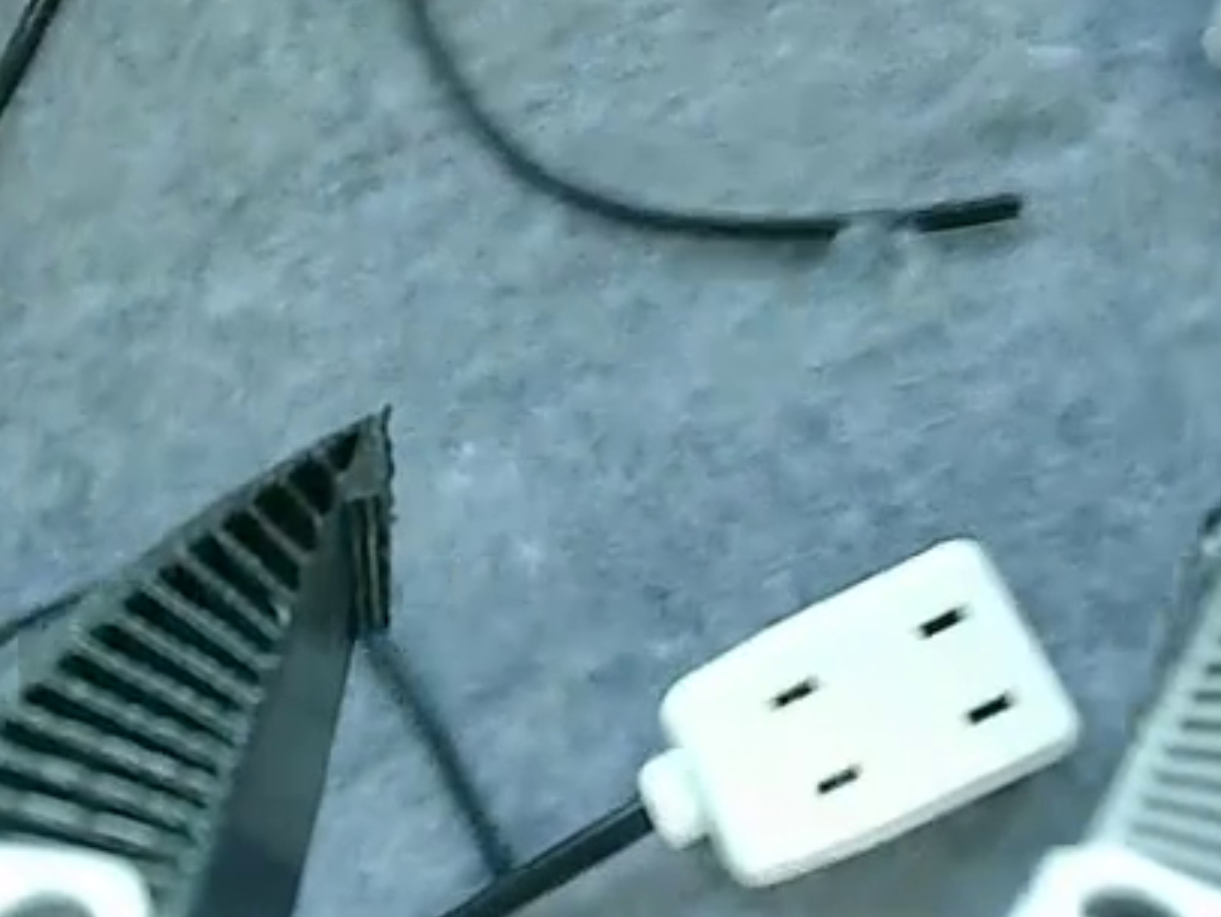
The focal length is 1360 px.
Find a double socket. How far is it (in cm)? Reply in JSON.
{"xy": [873, 705], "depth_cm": 18.9}
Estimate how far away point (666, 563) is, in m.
0.227
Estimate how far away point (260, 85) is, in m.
0.289
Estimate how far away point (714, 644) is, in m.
0.220
